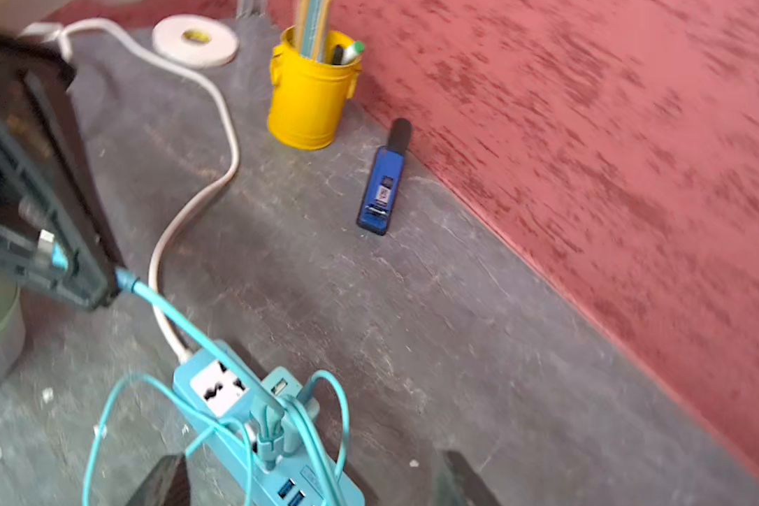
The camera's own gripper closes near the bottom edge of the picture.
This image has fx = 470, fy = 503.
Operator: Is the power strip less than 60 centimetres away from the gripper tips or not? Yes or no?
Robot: yes
